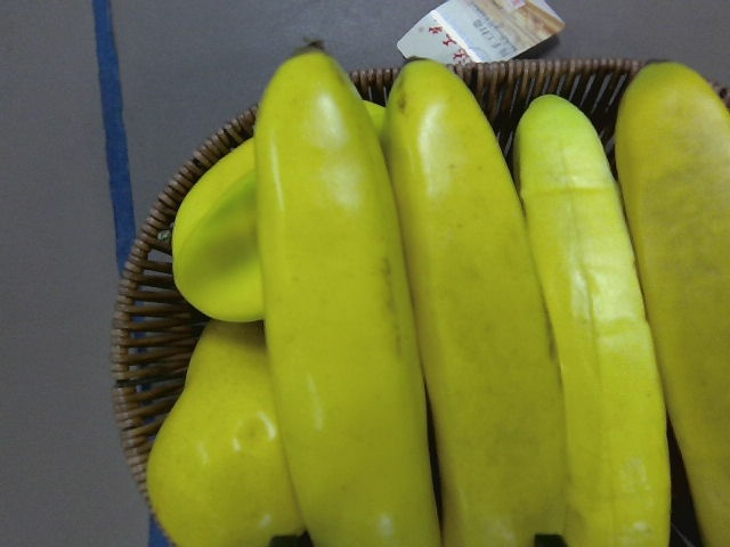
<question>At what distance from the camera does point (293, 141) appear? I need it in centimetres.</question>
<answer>Approximately 13.6 cm.</answer>
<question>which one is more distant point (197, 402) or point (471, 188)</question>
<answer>Point (197, 402).</answer>
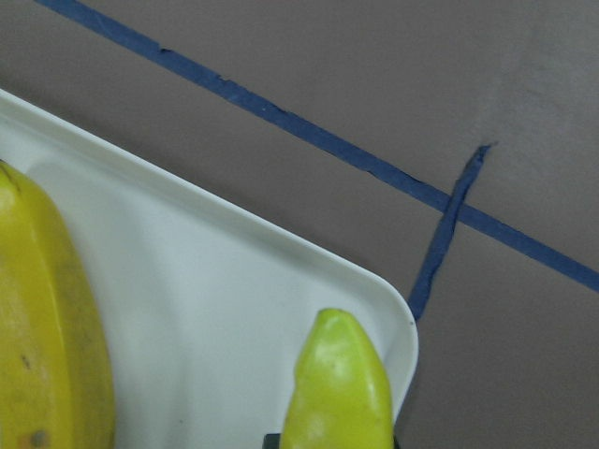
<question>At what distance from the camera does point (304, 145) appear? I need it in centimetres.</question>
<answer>Approximately 21.5 cm.</answer>
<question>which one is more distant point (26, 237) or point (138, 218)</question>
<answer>Point (138, 218).</answer>
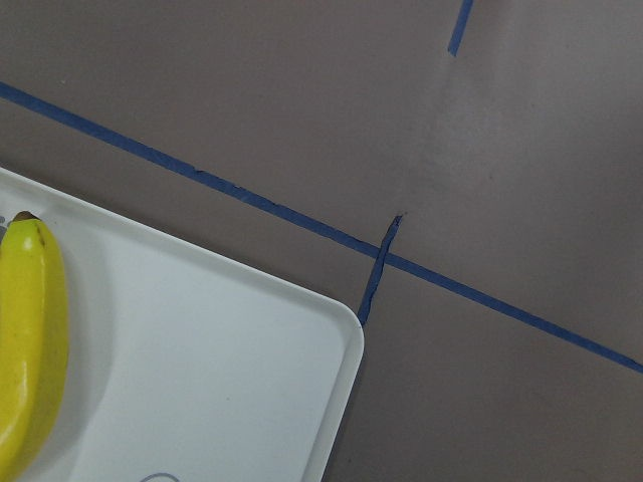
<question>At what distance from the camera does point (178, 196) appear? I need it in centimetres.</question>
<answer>Approximately 35.0 cm.</answer>
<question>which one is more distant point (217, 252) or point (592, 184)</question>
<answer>Point (592, 184).</answer>
